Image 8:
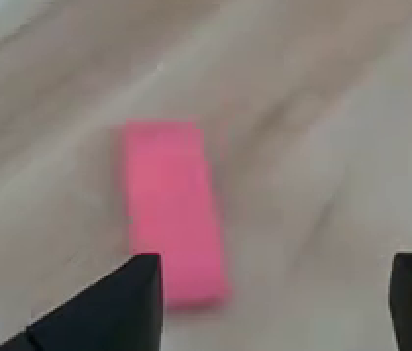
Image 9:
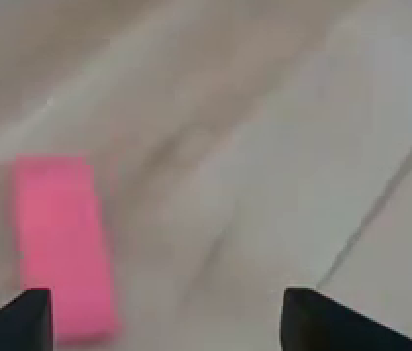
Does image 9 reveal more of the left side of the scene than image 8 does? no
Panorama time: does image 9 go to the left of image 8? no
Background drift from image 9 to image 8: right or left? right
